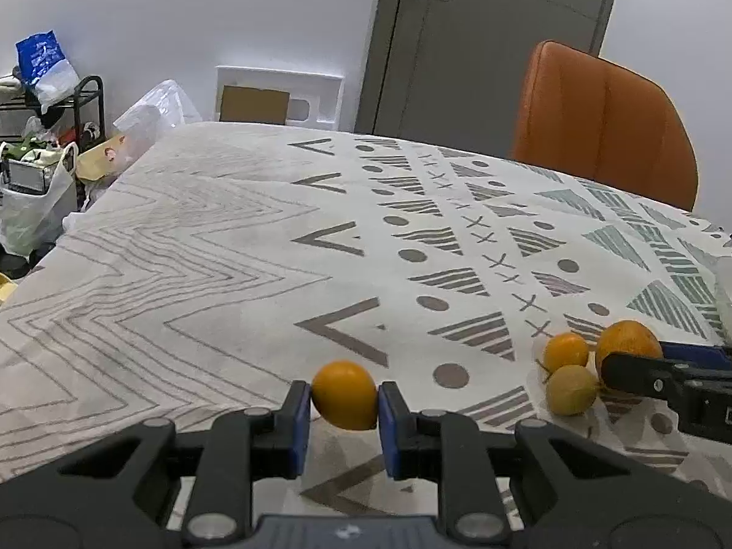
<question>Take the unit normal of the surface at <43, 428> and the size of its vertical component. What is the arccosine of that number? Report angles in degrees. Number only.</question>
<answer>0</answer>
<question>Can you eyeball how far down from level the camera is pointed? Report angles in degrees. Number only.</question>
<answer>35</answer>
